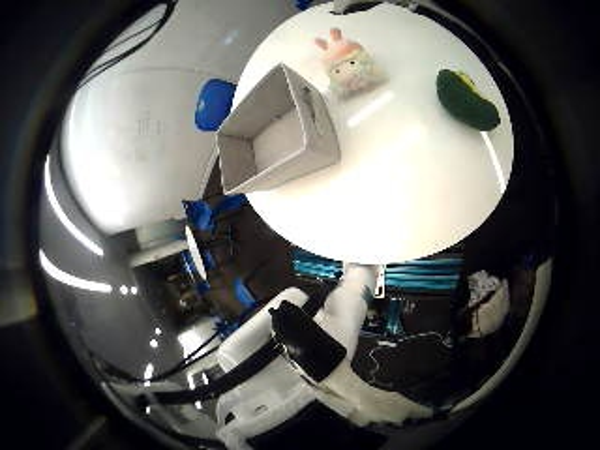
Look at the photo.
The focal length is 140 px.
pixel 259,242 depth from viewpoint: 2.07 m
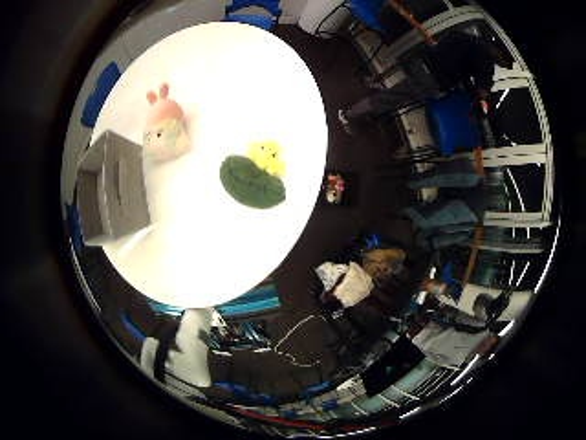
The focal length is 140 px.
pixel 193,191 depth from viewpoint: 0.27 m
